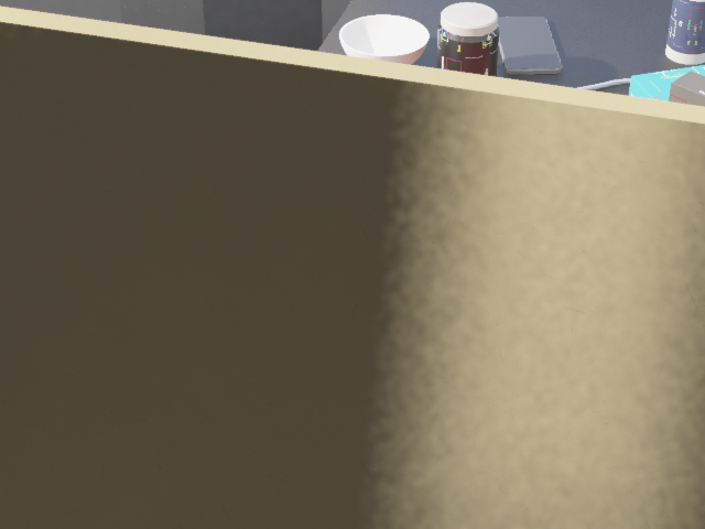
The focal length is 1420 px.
**How far away does pixel (615,44) sit from the point where this was shot in m? Roughly is fine.**
1.9 m

**Say the depth of the phone at (528,46). Answer in m. Roughly is fine.**
1.9 m

**Report the point-to-point distance between pixel (683,63) and the jar at (468,39). Answer in m. Roughly is fine.**
0.3 m

